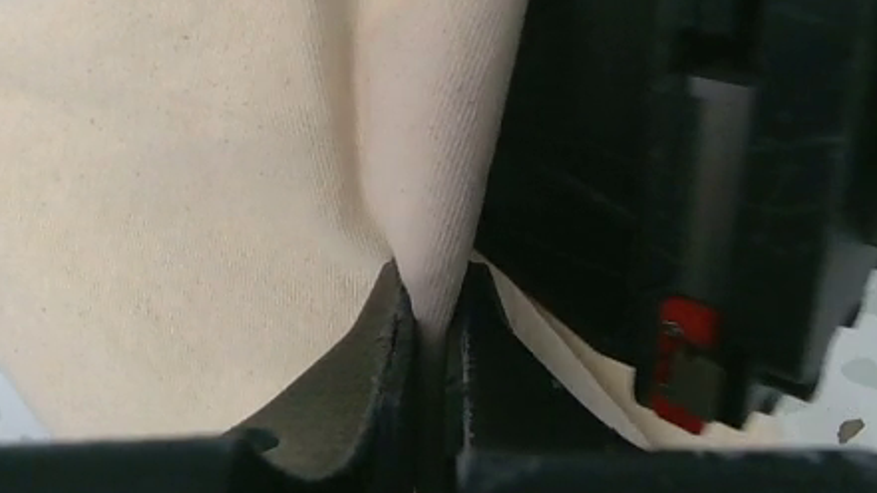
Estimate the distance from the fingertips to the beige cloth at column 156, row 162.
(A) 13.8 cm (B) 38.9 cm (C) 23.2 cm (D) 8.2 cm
(D) 8.2 cm
